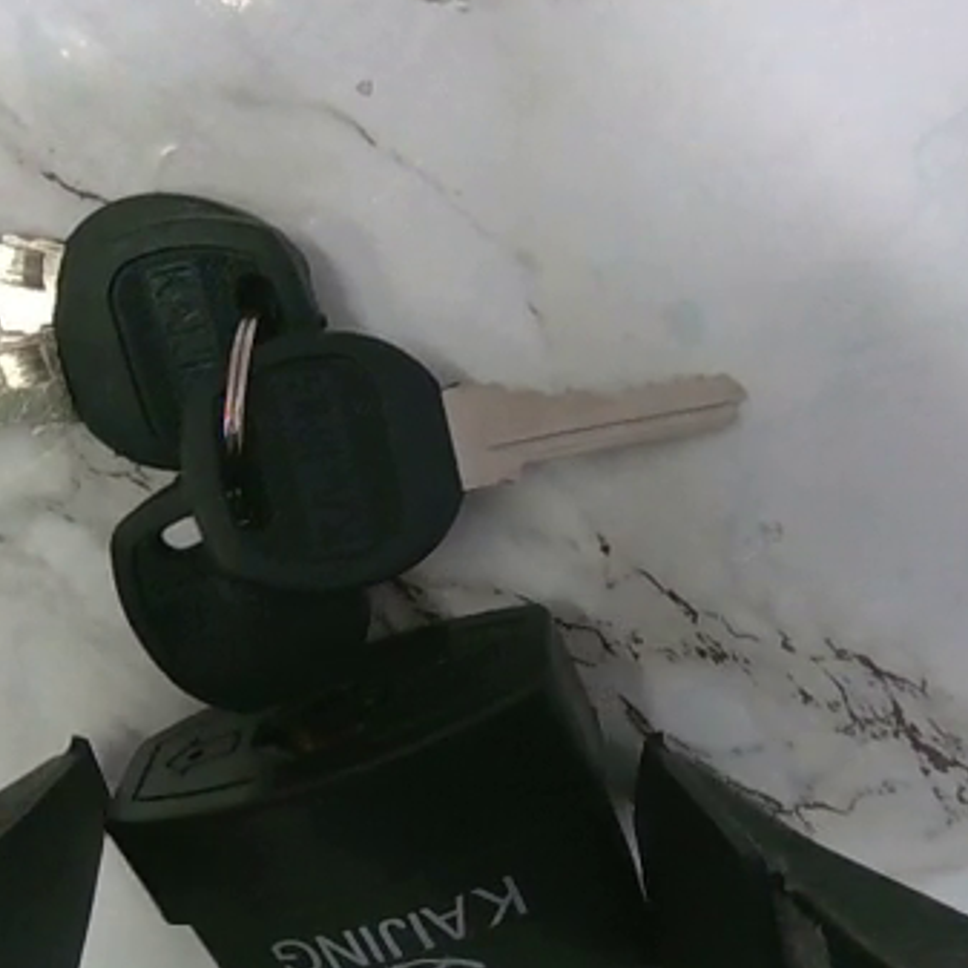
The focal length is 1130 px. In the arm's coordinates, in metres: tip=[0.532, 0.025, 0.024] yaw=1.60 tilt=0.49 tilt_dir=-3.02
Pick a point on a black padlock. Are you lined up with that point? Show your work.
Black padlock: pixel (392, 854)
Going straight down, the gripper lands at: (363, 781)
Offset right in the picture ≈ 0.005 m
Offset up in the picture ≈ 0.004 m
Picture right, in the arm's axes = (cos(yaw), sin(yaw)) = (cos(1.60), sin(1.60)) = (-0.029, 1.000)
Picture up, in the arm's axes = (-sin(yaw), cos(yaw)) = (-1.000, -0.029)
Move = offset right × picture right + offset up × picture up = 0.005 × (-0.029, 1.000) + 0.004 × (-1.000, -0.029) = (-0.004, 0.005) m
New position = tip + move = (0.532, 0.025) + (-0.004, 0.005) = (0.528, 0.030) m
Distance to move = √((-0.004)² + 0.005²) = 0.006 m
Lined up (within 0.02 m)? 0.006 < 0.02, so yes
